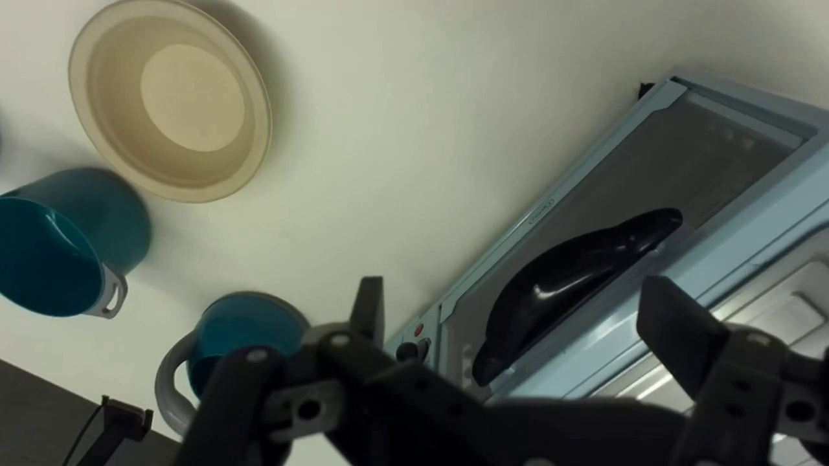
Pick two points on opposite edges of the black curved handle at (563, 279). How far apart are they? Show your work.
Real span ≈ 3.1 cm
Edge pixels: (542, 253), (582, 301)
Span in pixels = sqrt((582 - 542)^2 + (301 - 253)^2) = 62 px
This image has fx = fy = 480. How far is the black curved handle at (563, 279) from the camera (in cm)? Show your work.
Distance from the camera = focal length * real span / span in pixels = 480 * 3.1 / 62 = 24.0 cm
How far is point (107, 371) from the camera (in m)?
0.558
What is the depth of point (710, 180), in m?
0.230
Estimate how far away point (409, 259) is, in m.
0.455
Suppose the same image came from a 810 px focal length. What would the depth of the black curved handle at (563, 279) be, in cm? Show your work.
Distance from the camera = focal length * real span / span in pixels = 810 * 3.1 / 62 = 40.5 cm
